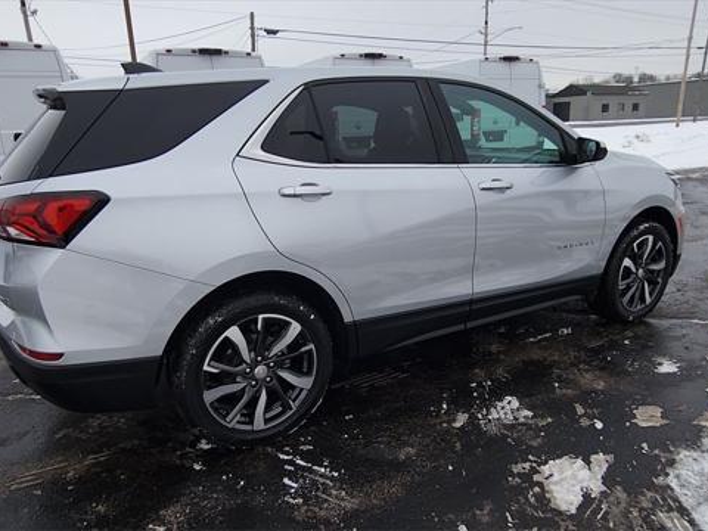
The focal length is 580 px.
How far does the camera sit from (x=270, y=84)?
2820 mm

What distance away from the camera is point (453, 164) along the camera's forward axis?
3225 mm

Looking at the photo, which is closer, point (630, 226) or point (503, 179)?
point (503, 179)

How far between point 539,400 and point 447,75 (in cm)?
194

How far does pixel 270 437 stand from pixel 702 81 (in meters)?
74.8

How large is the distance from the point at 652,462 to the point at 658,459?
0.04m

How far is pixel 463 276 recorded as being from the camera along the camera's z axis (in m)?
3.31

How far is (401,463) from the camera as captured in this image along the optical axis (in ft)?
9.06

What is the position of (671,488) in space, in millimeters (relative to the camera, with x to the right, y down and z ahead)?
(1364, 959, 2515)

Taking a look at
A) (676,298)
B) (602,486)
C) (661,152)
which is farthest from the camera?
(661,152)

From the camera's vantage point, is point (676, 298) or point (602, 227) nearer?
point (602, 227)

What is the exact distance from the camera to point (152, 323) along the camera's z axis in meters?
2.47

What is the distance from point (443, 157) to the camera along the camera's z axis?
321cm

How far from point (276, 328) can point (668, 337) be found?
116 inches

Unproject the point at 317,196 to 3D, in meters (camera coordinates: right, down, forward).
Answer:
(-0.17, -0.32, 2.75)

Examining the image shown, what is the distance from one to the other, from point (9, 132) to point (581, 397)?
779cm

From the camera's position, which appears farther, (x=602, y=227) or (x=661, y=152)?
(x=661, y=152)

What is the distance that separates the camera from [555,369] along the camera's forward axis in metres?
3.69

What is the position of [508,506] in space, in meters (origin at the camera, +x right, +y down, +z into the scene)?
(0.64, 1.01, 2.44)

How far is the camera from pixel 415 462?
2769 millimetres

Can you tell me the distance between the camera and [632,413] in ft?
10.3

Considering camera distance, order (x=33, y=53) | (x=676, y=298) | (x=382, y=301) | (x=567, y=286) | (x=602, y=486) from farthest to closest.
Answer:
(x=33, y=53) > (x=676, y=298) > (x=567, y=286) > (x=382, y=301) > (x=602, y=486)

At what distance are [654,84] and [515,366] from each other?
2950 inches
